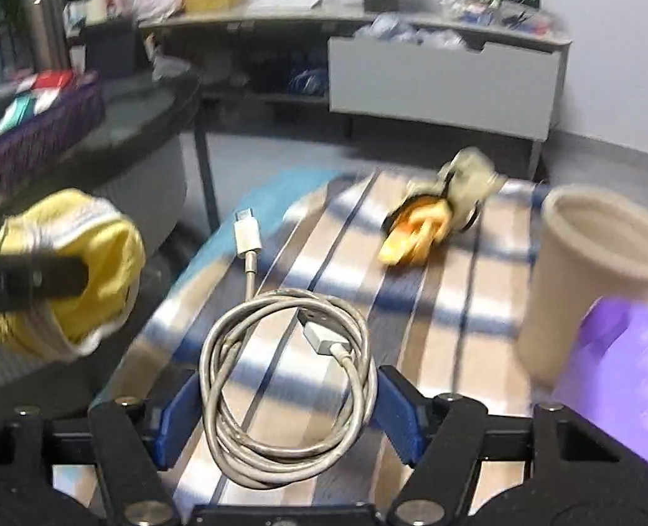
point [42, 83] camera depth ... 441 mm
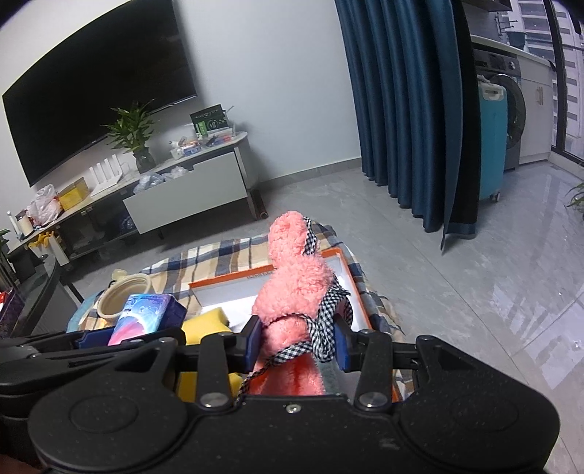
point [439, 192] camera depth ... 946 mm
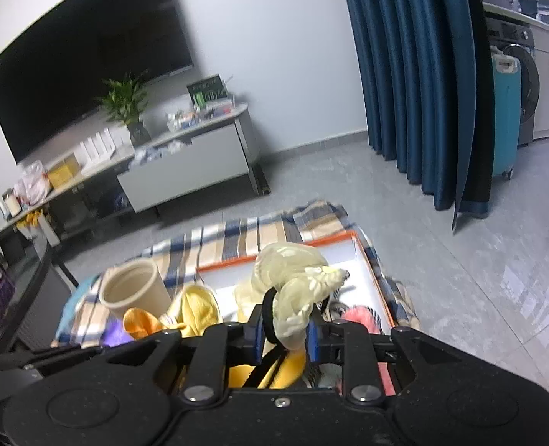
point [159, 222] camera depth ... 1532 mm
